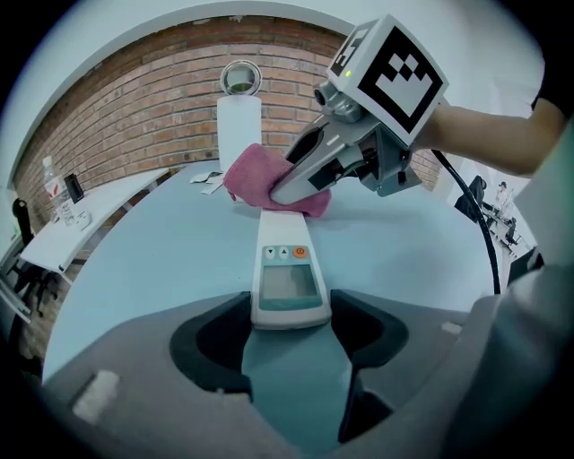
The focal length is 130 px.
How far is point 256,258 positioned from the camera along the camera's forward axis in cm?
10.7

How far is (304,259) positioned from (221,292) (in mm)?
77

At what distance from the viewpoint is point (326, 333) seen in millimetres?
82

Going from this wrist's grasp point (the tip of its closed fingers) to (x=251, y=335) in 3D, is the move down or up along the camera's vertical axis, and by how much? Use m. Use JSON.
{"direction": "down", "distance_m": 0.026}

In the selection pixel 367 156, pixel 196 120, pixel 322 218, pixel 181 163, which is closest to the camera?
pixel 367 156

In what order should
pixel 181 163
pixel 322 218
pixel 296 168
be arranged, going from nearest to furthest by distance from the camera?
pixel 296 168 → pixel 322 218 → pixel 181 163

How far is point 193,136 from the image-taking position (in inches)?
17.99

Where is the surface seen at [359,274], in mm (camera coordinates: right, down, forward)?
(70, 51, 123)

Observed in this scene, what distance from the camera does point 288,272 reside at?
100 mm

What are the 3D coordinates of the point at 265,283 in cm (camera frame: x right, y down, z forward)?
(-1.7, 4.3, 9.4)

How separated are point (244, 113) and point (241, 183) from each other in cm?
28.5

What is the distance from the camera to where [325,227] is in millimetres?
184

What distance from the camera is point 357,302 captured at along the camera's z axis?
0.06 meters

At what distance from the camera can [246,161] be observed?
0.14 meters

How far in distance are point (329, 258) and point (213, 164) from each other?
0.55 m

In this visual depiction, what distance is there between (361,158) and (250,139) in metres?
0.35

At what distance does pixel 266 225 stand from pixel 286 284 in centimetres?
5.8

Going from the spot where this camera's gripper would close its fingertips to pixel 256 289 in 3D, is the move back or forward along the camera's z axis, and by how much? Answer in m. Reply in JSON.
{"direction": "back", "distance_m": 0.019}

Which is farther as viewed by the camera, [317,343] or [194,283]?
[194,283]

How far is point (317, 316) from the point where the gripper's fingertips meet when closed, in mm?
36

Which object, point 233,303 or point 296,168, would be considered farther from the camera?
point 296,168

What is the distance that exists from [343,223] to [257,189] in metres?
0.13

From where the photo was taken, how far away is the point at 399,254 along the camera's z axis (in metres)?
0.15

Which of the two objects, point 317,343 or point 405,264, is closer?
point 317,343

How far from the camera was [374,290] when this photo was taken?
0.357 ft

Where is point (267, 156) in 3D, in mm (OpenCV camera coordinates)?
(-25, -78, 143)

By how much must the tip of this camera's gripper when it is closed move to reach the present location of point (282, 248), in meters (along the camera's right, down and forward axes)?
(-0.014, -0.033, 0.002)
